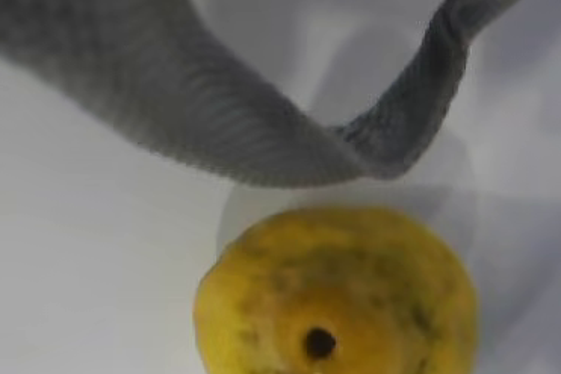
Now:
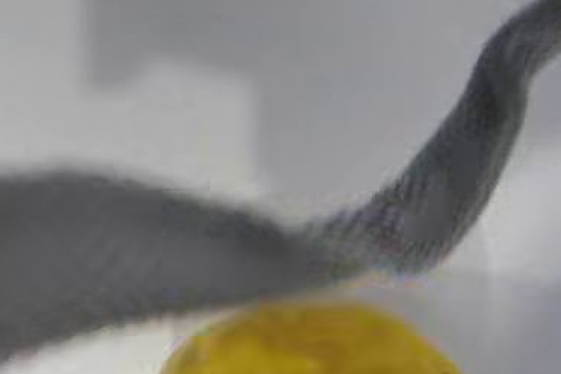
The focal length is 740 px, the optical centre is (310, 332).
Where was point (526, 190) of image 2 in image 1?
[490, 143]
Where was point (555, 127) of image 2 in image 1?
[511, 93]
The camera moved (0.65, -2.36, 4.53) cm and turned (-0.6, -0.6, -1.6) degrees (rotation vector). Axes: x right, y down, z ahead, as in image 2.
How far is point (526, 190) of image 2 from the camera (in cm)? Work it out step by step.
Same point in image 1: (490, 143)
Lens distortion: small
Corrected for the turn = (490, 143) rotated by (0.6, 0.6, 1.6) degrees = (504, 139)
Shift in y = 139 - 190 = -51 px
Pixels from centre = 139 - 332 = -193 px
Depth = (focal length * move down - pixels from centre * move ahead) / shift = (740 * (-2.36) - (-193) * 4.53) / (-51) = (-1746.4 - (-874.29)) / (-51) = -872.11 / (-51) = 17.1 cm
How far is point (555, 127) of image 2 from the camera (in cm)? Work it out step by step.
Same point in image 1: (511, 93)
Lens distortion: small
Corrected for the turn = (511, 93) rotated by (0.6, 0.6, 1.6) degrees = (527, 90)
Shift in y = 90 - 127 = -37 px
Pixels from centre = 90 - 332 = -242 px
Depth = (focal length * move down - pixels from centre * move ahead) / shift = (740 * (-2.36) - (-242) * 4.53) / (-37) = (-1746.4 - (-1096.26)) / (-37) = -650.14 / (-37) = 17.6 cm
